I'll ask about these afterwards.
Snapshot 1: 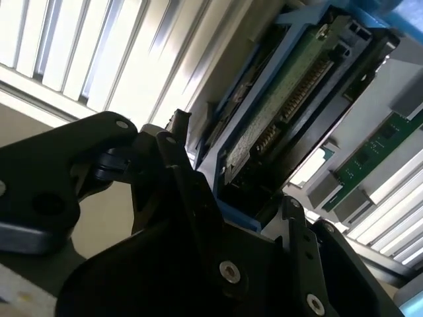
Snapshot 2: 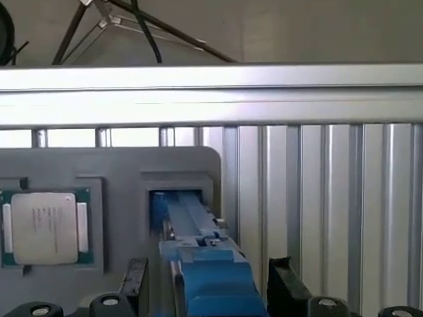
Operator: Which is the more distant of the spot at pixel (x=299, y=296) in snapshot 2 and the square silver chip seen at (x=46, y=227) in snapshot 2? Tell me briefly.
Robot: Farther: the square silver chip seen at (x=46, y=227) in snapshot 2
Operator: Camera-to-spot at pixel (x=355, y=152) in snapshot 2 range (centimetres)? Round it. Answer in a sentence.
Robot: I'd estimate 27 centimeters.
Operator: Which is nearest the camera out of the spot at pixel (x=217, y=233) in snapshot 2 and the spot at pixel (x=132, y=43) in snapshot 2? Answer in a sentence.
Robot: The spot at pixel (x=217, y=233) in snapshot 2 is in front.
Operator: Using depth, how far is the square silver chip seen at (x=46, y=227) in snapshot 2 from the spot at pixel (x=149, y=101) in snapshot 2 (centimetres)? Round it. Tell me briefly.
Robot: Close to 10 centimeters.
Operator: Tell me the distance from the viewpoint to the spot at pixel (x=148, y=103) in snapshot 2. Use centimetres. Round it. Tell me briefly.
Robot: Depth: 25 centimeters.
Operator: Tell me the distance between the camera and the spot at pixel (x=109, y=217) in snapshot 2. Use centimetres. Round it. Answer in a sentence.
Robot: It's roughly 23 centimeters from the lens.
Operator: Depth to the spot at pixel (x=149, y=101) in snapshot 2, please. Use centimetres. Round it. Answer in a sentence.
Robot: The spot at pixel (x=149, y=101) in snapshot 2 sits about 25 centimeters away.
